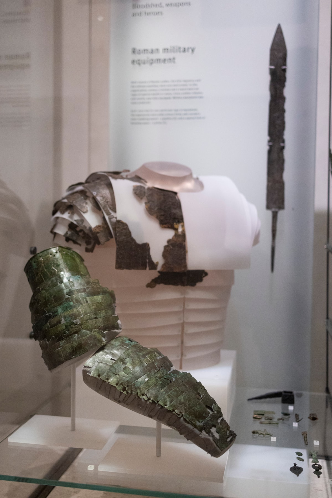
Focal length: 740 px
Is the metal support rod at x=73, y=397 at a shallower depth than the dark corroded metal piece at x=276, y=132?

Yep

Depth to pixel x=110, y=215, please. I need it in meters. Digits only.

1.63

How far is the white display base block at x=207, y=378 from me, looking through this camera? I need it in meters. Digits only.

1.68

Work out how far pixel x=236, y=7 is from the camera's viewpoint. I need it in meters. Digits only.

1.71

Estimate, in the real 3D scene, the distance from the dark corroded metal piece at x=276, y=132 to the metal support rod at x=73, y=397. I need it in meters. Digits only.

0.86

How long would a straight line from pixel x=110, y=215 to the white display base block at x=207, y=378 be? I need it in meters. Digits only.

0.43

